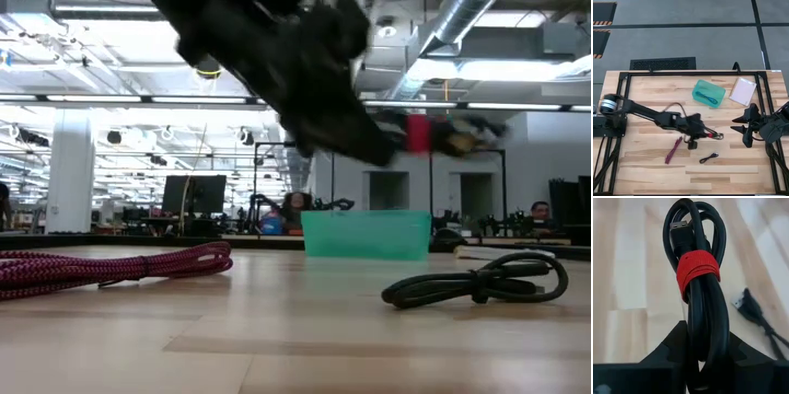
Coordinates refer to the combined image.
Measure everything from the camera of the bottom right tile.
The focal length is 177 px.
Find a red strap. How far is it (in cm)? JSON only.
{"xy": [697, 269], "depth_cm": 8.7}
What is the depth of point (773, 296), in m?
0.231
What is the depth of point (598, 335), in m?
0.191
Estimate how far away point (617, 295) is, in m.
0.217
